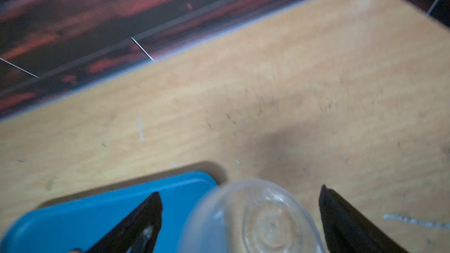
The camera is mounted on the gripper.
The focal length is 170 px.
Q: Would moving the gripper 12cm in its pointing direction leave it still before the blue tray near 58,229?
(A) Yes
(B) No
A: B
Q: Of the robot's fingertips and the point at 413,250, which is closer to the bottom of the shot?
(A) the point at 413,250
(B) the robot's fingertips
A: A
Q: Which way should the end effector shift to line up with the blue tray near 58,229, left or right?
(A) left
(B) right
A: A
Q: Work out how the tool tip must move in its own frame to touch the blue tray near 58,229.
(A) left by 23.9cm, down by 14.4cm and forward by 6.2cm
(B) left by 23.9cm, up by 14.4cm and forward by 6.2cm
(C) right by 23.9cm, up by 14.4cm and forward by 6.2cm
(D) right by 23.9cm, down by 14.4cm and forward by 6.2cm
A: A
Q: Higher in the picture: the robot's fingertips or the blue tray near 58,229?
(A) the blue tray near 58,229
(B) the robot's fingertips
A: B
